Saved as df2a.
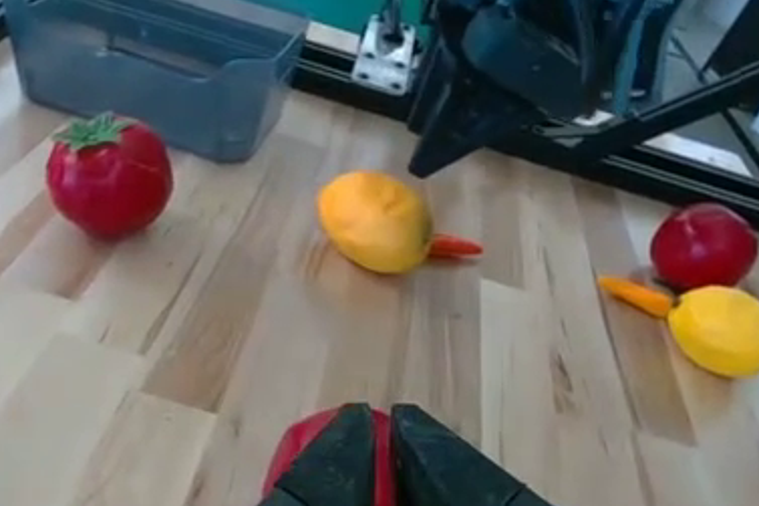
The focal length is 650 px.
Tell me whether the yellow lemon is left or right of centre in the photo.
right
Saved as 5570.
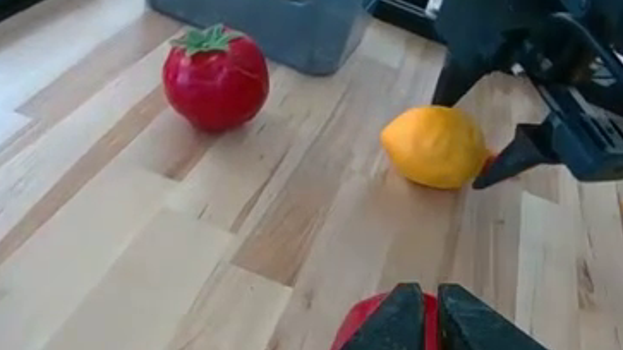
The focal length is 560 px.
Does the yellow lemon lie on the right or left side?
right
